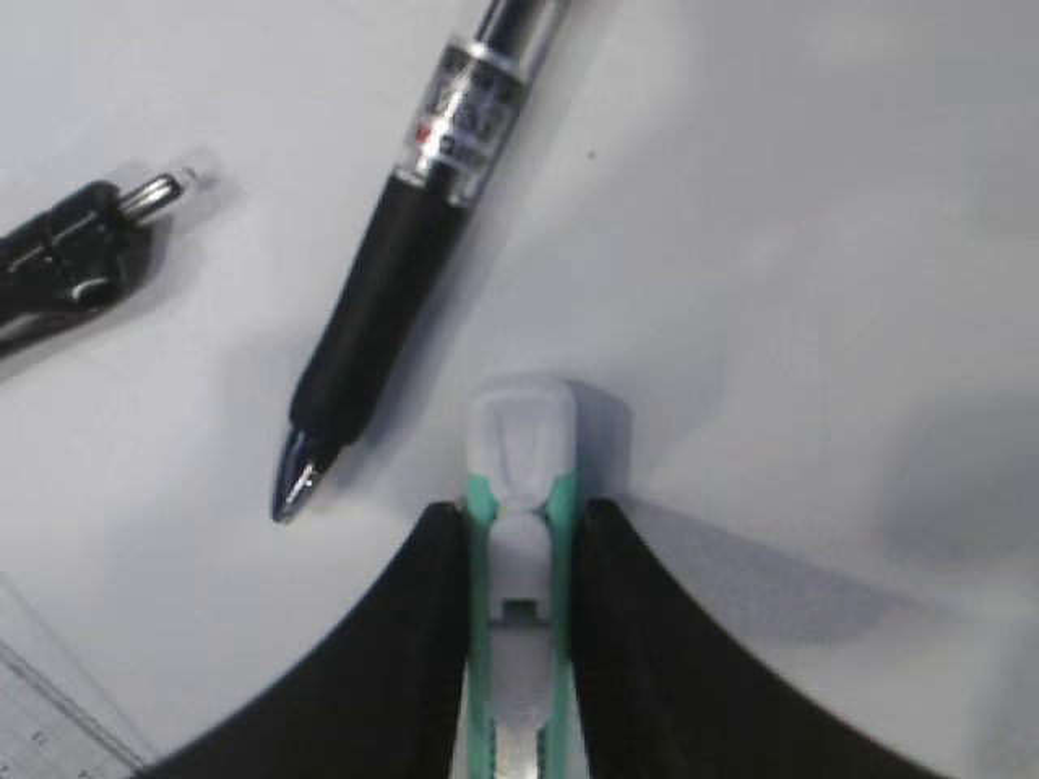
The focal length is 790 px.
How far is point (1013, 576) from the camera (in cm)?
11.7
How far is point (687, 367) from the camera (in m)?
0.116
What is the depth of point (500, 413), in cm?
10.9
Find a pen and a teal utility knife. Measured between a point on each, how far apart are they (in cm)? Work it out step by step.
Pen: pixel (466, 114), depth ≈ 10.2 cm
Teal utility knife: pixel (521, 445), depth ≈ 10.8 cm
Offset across the image ≈ 4.4 cm
Depth offset = 10.8 - 10.2 = 0.6 cm
Distance = √(offset across the image² + depth offset²) = √(4.4² + 0.6²) = 4.4 cm
